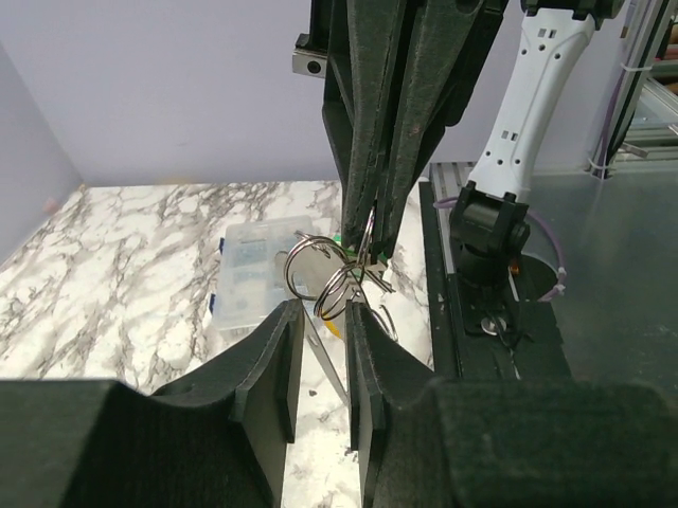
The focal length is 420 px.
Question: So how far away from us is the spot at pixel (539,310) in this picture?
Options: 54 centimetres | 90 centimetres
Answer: 54 centimetres

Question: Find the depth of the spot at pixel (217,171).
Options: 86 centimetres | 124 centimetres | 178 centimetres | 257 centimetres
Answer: 86 centimetres

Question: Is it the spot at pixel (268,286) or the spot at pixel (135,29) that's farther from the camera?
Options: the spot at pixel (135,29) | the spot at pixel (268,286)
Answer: the spot at pixel (135,29)

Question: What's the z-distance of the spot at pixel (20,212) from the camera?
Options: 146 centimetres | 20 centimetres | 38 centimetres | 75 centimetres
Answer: 75 centimetres

